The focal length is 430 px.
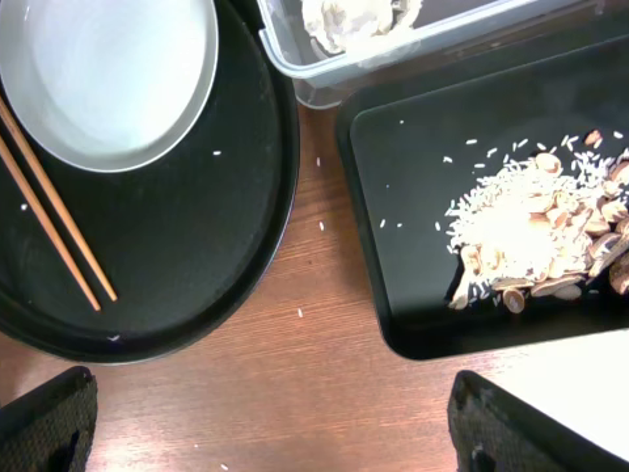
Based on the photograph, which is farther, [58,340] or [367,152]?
[58,340]

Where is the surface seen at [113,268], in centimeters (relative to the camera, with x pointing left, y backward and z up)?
(17.5, -35.4, -2.8)

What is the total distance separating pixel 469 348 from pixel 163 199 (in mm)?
255

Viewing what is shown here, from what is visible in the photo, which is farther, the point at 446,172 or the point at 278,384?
the point at 278,384

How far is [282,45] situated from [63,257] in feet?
0.893

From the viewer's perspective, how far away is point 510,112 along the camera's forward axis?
0.304 meters

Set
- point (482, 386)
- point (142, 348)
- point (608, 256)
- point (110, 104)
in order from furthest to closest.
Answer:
point (142, 348) > point (110, 104) > point (608, 256) > point (482, 386)

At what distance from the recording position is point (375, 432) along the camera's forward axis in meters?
0.354

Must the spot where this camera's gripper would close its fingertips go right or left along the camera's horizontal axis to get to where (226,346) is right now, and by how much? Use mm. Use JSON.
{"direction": "left", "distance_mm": 66}

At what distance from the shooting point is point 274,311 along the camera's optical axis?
1.137 feet

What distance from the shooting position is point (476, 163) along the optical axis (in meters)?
0.311

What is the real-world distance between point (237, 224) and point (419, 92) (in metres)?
0.165

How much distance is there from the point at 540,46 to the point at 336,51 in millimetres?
136

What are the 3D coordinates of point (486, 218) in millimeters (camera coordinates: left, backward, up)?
(-120, -314, 12)

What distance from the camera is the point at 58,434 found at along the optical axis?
0.074 m

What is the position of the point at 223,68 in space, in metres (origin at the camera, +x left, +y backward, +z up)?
(0.069, -0.316, 0.126)

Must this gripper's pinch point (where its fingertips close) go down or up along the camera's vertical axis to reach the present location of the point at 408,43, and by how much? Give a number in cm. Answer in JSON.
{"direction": "up", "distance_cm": 13.1}

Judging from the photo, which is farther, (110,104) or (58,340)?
(58,340)

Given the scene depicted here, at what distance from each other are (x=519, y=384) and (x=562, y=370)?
1.23 inches

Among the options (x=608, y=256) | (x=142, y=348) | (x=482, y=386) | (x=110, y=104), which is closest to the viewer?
(x=482, y=386)

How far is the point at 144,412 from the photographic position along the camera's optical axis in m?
0.377

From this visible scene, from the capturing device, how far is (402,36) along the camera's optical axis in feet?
0.701

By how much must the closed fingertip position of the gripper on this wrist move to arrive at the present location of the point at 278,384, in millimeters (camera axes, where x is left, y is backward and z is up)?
(21, -263, -91)

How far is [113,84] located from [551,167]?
331 mm

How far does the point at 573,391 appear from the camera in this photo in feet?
1.088

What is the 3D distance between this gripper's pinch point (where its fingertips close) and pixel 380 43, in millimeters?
184

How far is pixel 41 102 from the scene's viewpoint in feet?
1.089
